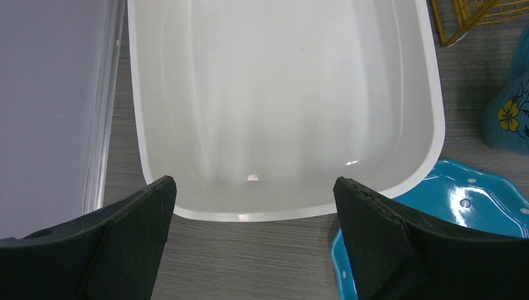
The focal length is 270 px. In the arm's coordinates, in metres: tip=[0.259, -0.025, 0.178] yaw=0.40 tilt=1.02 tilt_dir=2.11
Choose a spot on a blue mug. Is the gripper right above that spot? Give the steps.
Blue mug: at (504, 118)
Going straight down, the gripper lands at: (291, 185)
Error right in the image ≈ 0.182 m
Error up in the image ≈ 0.053 m
Image right, in the arm's axes = (cos(yaw), sin(yaw)) = (cos(0.40), sin(0.40)) = (0.921, 0.389)
Image up, in the arm's axes = (-sin(yaw), cos(yaw)) = (-0.389, 0.921)
Move = error right × image right + error up × image up = 0.182 × (0.921, 0.389) + 0.053 × (-0.389, 0.921) = (0.147, 0.120) m
Target = tip + move = (0.259, -0.025) + (0.147, 0.120) = (0.406, 0.095) m
Distance to move = √(0.147² + 0.120²) = 0.190 m
Lined up (within 0.02 m)? 0.190 ≥ 0.02, so no
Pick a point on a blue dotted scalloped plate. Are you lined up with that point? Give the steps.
Blue dotted scalloped plate: at (463, 195)
Going straight down, the gripper lands at: (291, 185)
Error right in the image ≈ 0.171 m
Error up in the image ≈ -0.011 m
Image right, in the arm's axes = (cos(yaw), sin(yaw)) = (cos(0.40), sin(0.40)) = (0.921, 0.389)
Image up, in the arm's axes = (-sin(yaw), cos(yaw)) = (-0.389, 0.921)
Move = error right × image right + error up × image up = 0.171 × (0.921, 0.389) + (-0.011) × (-0.389, 0.921) = (0.162, 0.056) m
Target = tip + move = (0.259, -0.025) + (0.162, 0.056) = (0.421, 0.031) m
Distance to move = √(0.162² + 0.056²) = 0.171 m
Lined up (within 0.02 m)? 0.171 ≥ 0.02, so no
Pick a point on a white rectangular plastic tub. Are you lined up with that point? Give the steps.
White rectangular plastic tub: at (287, 87)
Going straight down, the gripper lands at: (291, 185)
Error right in the image ≈ -0.003 m
Error up in the image ≈ 0.114 m
Image right, in the arm's axes = (cos(yaw), sin(yaw)) = (cos(0.40), sin(0.40)) = (0.921, 0.389)
Image up, in the arm's axes = (-sin(yaw), cos(yaw)) = (-0.389, 0.921)
Move = error right × image right + error up × image up = -0.003 × (0.921, 0.389) + 0.114 × (-0.389, 0.921) = (-0.047, 0.104) m
Target = tip + move = (0.259, -0.025) + (-0.047, 0.104) = (0.212, 0.079) m
Distance to move = √((-0.047)² + 0.104²) = 0.114 m
Lined up (within 0.02 m)? 0.114 ≥ 0.02, so no
